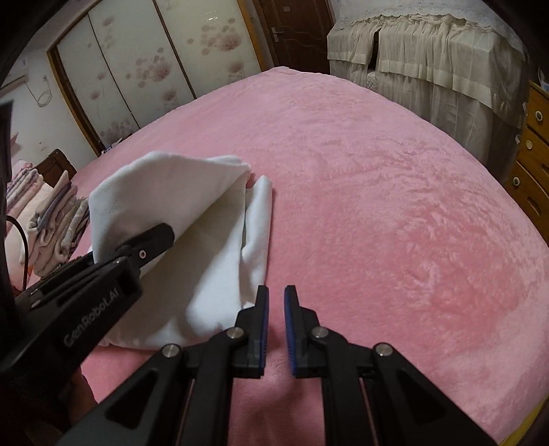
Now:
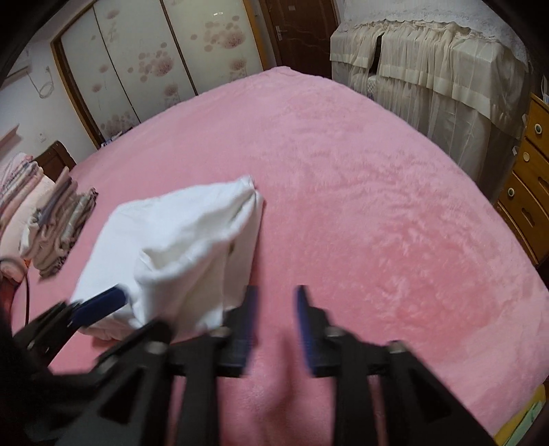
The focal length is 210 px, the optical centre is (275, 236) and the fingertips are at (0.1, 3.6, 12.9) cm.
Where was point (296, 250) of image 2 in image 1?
[316, 239]
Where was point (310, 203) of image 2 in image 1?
[326, 190]
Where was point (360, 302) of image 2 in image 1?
[392, 291]
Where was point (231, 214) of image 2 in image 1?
[241, 203]
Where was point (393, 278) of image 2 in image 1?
[423, 263]
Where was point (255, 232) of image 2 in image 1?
[268, 221]
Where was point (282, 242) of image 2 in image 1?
[299, 230]
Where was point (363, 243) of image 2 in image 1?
[388, 228]
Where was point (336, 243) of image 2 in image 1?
[358, 230]
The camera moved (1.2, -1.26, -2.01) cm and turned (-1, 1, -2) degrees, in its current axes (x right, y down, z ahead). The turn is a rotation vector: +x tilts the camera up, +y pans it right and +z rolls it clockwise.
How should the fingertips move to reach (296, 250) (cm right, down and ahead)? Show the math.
Match in image 1: (316, 239)
Lens distortion: small
With the camera's turn undone = (316, 239) rotated by (1, -1, 2) degrees = (312, 237)
Disparity in x = 312 − 296 = 16 px
Pixels from centre = 312 − 275 = 37 px
Depth = (focal length × move right − pixels from centre × move ahead) / disparity = (210 × 1.2 − 37 × (-2.01)) / 16 = (252 − (-74.37)) / 16 = 326.37 / 16 = 20.4 cm
Right of the camera = (x − centre x) × depth / focal length = (296 − 275) × 20.4 / 210 = 2.0 cm
Down from the camera = (y − centre y) × depth / focal length = (250 − 236) × 20.4 / 210 = 1.4 cm
Offset = (right, down, depth) − fingertips = (2.0, 1.4, 20.4) − (0.1, 3.6, 12.9) = (1.9, -2.2, 7.5) cm
Between the fingers? no
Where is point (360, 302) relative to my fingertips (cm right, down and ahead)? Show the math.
Match in image 1: (392, 291)
Lens distortion: too large to triangulate
Estimated depth ≈ 15.3 cm
Right of the camera ≈ 6.8 cm
Down from the camera ≈ 5.2 cm
Offset = (right, down, depth) − fingertips = (6.8, 5.2, 15.3) − (0.1, 3.6, 12.9) = (6.7, 1.6, 2.4) cm
Between the fingers? no
